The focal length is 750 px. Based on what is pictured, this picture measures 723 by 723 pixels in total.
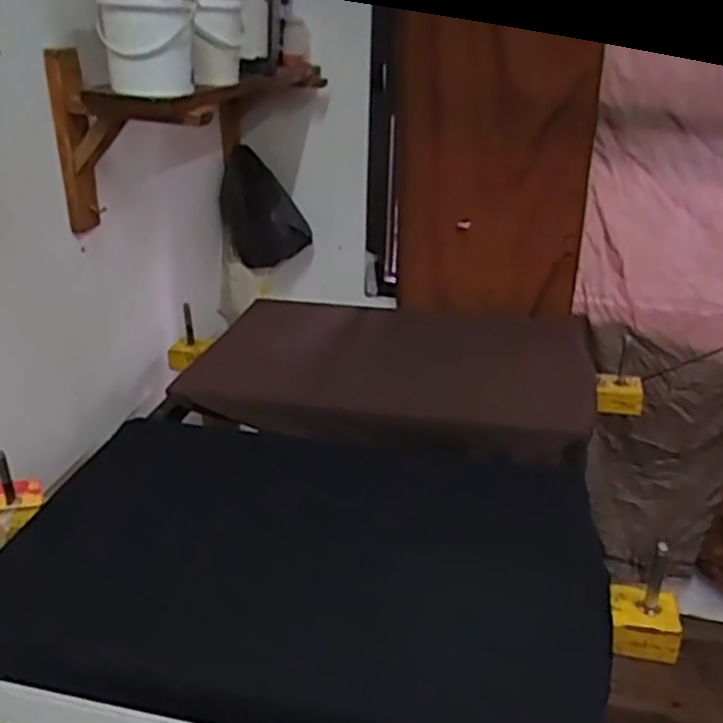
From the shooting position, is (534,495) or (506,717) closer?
(506,717)

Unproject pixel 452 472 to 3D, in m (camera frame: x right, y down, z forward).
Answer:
(0.122, 0.149, 1.007)

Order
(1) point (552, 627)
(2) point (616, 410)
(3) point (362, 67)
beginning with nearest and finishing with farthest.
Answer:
(1) point (552, 627)
(2) point (616, 410)
(3) point (362, 67)

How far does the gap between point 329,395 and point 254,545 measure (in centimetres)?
56.5

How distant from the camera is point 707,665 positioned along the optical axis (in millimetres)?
1700

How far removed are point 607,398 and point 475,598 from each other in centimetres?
45.4

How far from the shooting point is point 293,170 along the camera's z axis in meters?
1.524

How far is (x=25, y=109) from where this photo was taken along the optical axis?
994mm

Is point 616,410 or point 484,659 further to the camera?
point 616,410

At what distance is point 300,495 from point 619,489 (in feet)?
3.261

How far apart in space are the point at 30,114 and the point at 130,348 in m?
0.395

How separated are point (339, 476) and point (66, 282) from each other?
50.1 cm

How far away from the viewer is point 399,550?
90.8cm

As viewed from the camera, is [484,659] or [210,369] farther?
[210,369]

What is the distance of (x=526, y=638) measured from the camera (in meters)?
0.835

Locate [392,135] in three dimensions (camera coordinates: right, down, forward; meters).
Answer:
(0.061, -0.438, 1.457)

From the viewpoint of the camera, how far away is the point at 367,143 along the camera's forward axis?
58.42 inches

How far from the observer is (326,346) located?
140.6cm

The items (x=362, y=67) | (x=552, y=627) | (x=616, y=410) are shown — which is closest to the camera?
(x=552, y=627)

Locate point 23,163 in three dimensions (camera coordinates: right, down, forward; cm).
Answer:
(-46.3, -27.1, 103.0)

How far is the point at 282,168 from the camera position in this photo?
152.6 centimetres

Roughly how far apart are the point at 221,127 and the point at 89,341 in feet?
1.687

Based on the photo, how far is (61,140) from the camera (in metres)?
1.036
